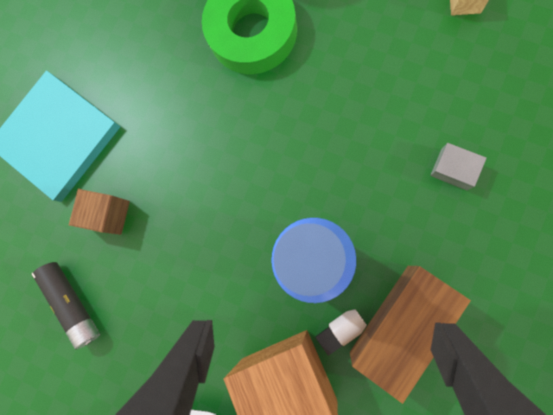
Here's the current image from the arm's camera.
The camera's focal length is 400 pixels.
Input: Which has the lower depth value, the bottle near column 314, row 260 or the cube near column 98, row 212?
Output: The bottle
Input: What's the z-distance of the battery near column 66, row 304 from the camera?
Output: Approx. 29.4 centimetres
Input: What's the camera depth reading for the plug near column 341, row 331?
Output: Approx. 26.5 centimetres
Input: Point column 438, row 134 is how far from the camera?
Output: Approx. 29.0 centimetres
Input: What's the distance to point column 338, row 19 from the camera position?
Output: Approx. 31.3 centimetres
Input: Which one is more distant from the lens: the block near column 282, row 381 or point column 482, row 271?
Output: Point column 482, row 271
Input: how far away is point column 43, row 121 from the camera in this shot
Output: Approx. 32.5 centimetres
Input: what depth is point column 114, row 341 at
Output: Approx. 30.3 centimetres
